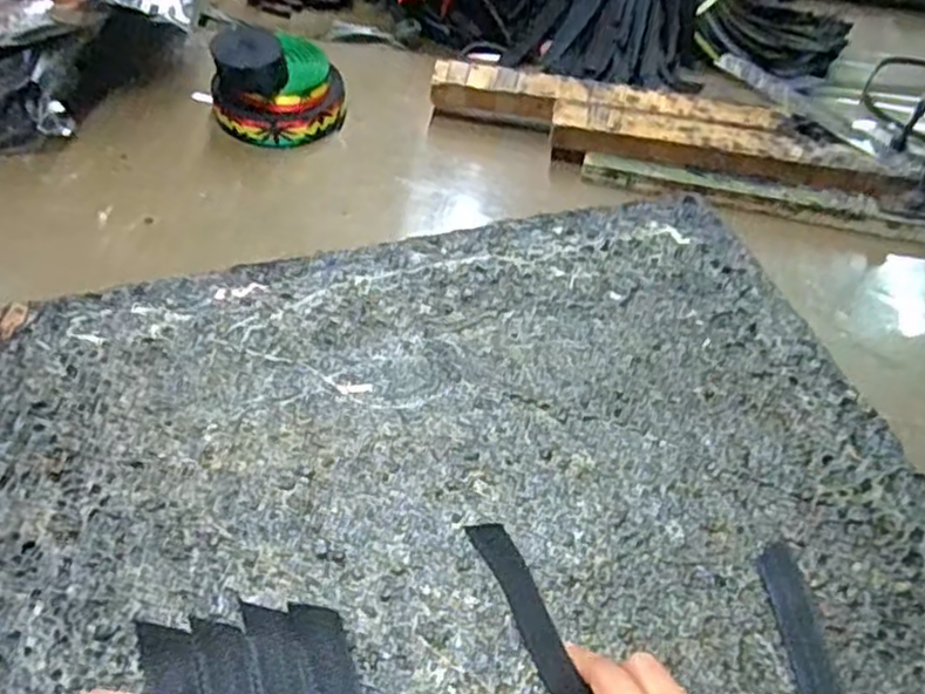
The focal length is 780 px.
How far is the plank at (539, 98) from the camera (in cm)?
71.1
